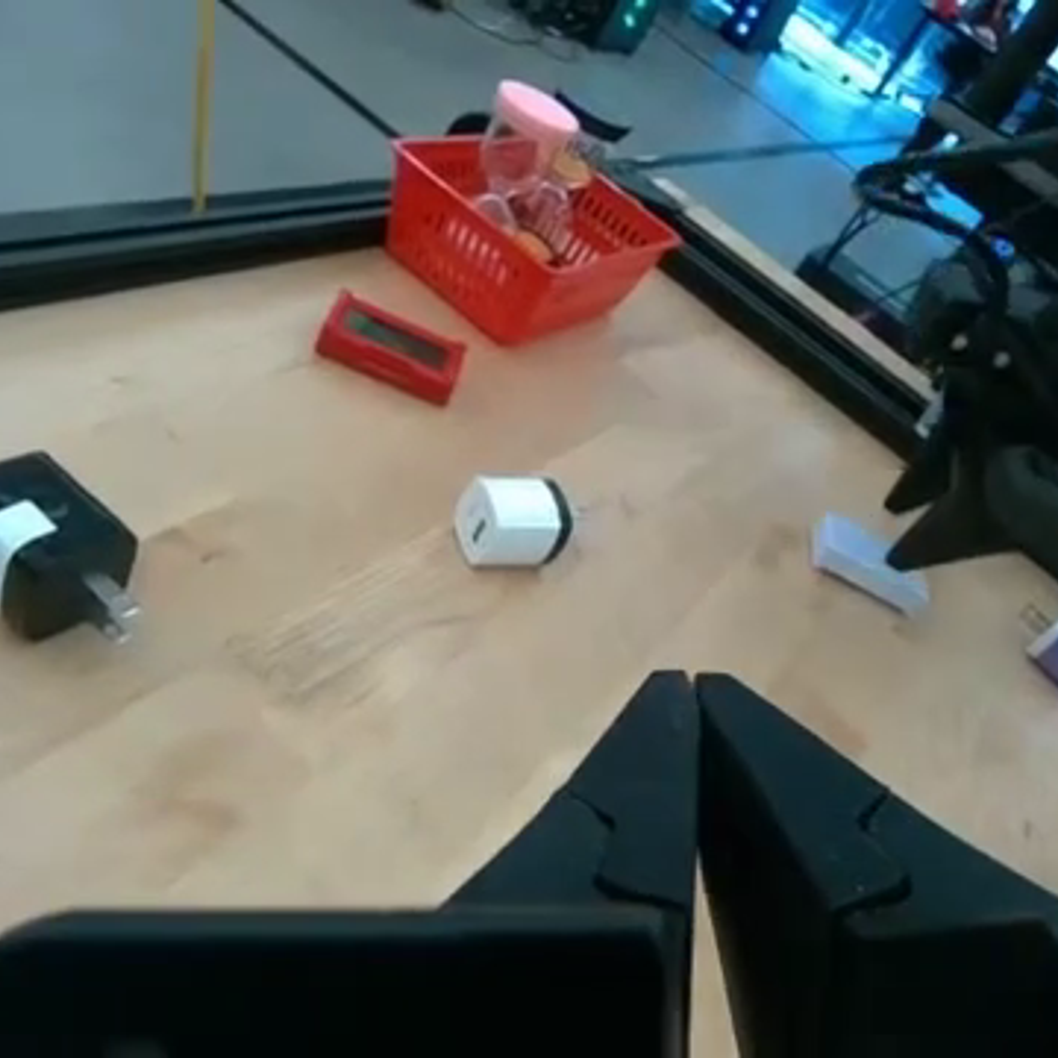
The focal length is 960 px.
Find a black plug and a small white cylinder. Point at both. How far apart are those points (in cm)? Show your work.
Black plug: pixel (36, 551), depth ≈ 24.1 cm
Small white cylinder: pixel (518, 521), depth ≈ 35.2 cm
Gap across the image ≈ 11.4 cm
Depth gap = 35.2 - 24.1 = 11.1 cm
Straight-line distance = sqrt(gap across the image^2 + depth gap^2) = sqrt(11.4^2 + 11.1^2) = 15.9 cm
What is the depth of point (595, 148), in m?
0.52
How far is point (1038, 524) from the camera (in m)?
0.37
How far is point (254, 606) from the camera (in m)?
0.30
